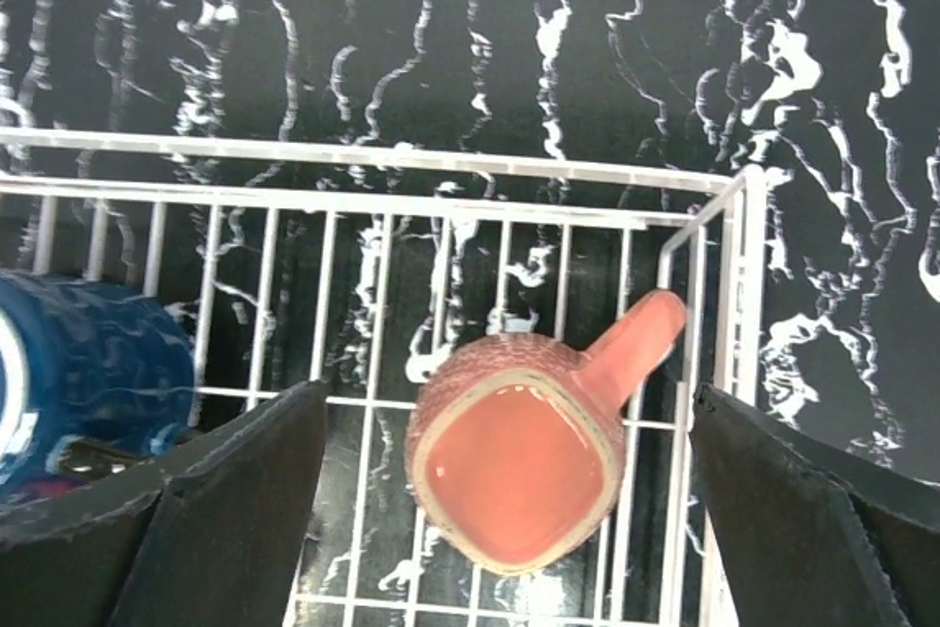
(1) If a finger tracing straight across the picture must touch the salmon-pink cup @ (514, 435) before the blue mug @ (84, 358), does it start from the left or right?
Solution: right
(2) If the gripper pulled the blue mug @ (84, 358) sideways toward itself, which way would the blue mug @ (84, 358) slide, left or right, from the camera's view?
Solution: right
